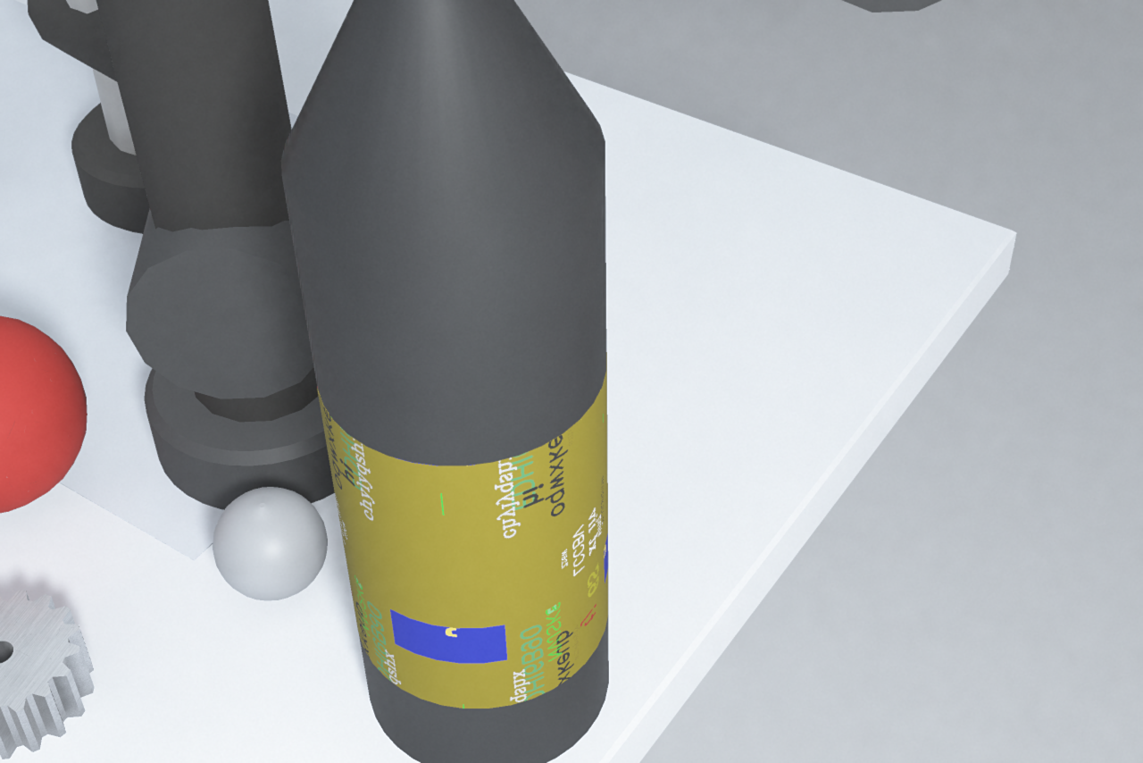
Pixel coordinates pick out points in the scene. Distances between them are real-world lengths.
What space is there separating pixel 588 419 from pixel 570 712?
131 mm

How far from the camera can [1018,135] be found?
2.09 meters

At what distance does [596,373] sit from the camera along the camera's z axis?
490mm

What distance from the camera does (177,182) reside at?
58.6 centimetres

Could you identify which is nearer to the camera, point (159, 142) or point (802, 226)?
point (159, 142)

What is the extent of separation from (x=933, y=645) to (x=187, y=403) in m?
0.99

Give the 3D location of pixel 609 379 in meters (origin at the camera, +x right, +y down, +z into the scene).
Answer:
(0.016, -0.001, 0.730)

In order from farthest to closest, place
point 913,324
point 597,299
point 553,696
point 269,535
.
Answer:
point 913,324
point 269,535
point 553,696
point 597,299

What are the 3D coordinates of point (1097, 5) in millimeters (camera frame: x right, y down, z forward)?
(722, -515, 2309)

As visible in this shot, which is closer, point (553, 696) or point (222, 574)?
point (553, 696)

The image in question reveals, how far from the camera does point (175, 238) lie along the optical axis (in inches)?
23.59

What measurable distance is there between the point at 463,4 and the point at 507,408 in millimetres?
114

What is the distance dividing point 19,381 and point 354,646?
0.532 feet

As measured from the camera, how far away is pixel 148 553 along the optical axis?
2.171ft

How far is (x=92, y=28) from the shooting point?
742 millimetres

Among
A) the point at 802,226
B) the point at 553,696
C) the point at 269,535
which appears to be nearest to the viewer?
the point at 553,696

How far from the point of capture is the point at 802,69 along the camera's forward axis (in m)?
2.21

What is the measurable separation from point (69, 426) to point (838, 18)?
181.0 centimetres

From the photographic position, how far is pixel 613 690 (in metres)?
0.61

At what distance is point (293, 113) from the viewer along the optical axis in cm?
88.4

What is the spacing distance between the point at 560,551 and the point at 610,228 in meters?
0.32

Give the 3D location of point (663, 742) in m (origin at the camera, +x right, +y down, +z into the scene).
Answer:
(0.079, 0.310, 1.443)

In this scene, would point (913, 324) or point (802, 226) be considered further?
point (802, 226)
